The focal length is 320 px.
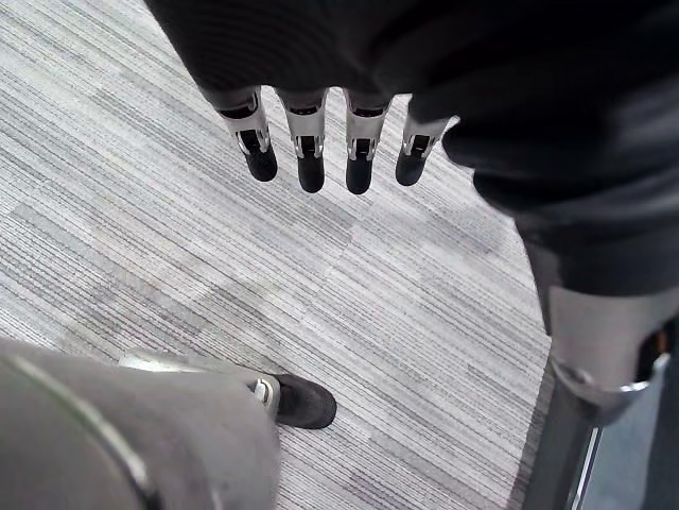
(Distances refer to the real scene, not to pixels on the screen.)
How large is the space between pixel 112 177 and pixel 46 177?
0.316ft

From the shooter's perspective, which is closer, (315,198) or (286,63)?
(286,63)

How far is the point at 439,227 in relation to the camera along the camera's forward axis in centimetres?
65.6

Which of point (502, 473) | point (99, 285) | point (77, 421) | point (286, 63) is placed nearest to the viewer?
point (286, 63)

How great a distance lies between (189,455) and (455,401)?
19.08 inches

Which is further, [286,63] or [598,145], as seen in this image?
[286,63]

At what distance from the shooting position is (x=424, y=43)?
0.185 feet

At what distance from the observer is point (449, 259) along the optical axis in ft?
2.09

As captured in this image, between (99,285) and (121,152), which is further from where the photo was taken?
(121,152)

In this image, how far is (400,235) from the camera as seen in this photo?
632 millimetres

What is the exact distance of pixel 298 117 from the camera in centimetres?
13.5

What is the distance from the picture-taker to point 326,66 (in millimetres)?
74

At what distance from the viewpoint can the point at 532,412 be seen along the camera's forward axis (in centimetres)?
57.6

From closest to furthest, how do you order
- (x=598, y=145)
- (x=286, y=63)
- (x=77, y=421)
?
(x=598, y=145)
(x=286, y=63)
(x=77, y=421)

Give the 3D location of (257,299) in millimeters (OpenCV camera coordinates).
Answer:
(-152, 58, 535)

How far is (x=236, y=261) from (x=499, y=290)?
0.50 meters

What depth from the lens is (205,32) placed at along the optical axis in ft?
0.23

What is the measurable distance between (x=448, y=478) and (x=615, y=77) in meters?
0.60

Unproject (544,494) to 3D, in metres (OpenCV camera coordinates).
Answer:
(0.293, 0.345, 0.483)

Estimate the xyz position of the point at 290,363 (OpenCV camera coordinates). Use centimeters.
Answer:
(-9.4, 15.9, 51.6)

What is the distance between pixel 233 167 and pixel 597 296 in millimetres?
618

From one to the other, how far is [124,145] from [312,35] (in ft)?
2.12

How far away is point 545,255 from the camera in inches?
2.83
